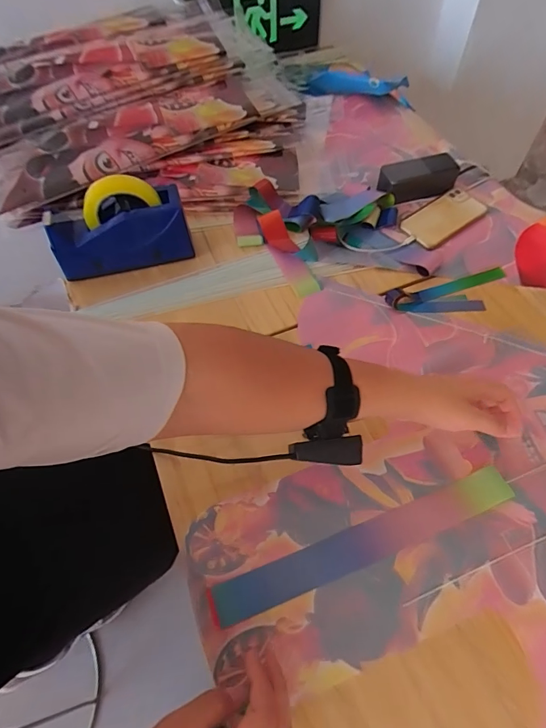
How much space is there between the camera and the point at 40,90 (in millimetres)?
694

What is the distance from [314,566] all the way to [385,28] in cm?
129.7

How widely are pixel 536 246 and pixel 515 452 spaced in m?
0.35

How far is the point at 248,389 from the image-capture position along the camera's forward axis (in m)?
0.33

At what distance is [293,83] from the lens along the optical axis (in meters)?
0.88

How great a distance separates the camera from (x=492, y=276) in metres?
0.64

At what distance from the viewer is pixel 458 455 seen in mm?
488

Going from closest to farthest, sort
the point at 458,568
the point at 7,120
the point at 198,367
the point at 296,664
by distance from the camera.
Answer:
the point at 198,367 → the point at 296,664 → the point at 458,568 → the point at 7,120

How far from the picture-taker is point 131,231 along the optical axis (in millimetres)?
592

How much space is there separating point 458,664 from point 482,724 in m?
0.04

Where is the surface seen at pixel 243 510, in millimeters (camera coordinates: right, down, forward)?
(-33, 164, 463)

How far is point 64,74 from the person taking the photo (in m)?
0.73

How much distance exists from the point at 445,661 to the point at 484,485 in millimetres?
180

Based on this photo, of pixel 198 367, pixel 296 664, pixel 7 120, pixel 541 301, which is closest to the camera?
pixel 198 367

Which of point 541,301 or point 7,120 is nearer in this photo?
point 541,301

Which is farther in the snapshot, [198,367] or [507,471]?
[507,471]

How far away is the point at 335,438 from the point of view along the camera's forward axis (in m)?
0.40

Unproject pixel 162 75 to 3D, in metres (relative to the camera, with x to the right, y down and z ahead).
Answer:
(-0.199, -0.517, 0.740)

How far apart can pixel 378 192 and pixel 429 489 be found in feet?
1.64

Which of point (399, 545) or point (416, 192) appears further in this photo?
point (416, 192)

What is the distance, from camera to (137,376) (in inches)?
11.35

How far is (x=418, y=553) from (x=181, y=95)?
2.674 ft

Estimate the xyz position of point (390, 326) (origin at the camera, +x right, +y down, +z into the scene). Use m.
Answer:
(0.169, -0.054, 0.593)
